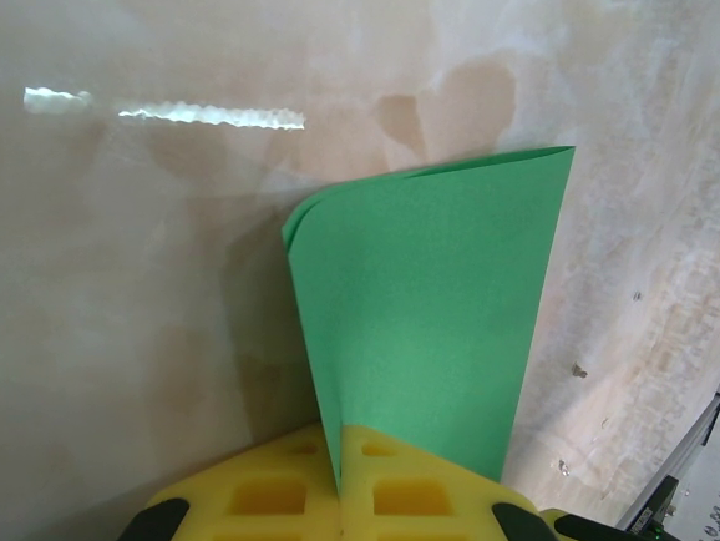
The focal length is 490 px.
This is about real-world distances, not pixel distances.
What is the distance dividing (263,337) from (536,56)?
0.078 metres

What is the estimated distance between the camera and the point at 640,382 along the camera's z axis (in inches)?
10.85

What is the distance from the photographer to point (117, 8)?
47 millimetres

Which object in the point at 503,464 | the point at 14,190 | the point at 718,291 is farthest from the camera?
the point at 718,291

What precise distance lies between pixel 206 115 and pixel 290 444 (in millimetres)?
53

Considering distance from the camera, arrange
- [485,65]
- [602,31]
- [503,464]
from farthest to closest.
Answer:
[503,464] → [602,31] → [485,65]

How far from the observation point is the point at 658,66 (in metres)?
0.149

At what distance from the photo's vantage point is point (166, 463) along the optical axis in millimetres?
68

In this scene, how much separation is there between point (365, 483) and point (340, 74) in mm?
58

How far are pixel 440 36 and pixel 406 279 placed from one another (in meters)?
0.041

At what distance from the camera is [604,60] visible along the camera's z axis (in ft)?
0.403

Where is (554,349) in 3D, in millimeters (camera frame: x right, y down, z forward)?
(64, 26, 164)

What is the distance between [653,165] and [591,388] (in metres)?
0.093

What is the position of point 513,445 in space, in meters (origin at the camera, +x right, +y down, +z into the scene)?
(0.051, 0.059, 0.166)

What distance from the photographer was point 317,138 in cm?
6.9

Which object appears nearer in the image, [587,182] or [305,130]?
[305,130]

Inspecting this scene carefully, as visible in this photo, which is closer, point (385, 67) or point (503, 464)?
point (385, 67)

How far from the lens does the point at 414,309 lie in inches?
3.66

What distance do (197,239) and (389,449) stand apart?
4.6 cm

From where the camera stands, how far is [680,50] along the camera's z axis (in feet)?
0.514

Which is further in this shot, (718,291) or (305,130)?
(718,291)

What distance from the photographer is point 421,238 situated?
0.288ft

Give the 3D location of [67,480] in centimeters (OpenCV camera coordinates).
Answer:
(-3.6, 2.6, 5.8)
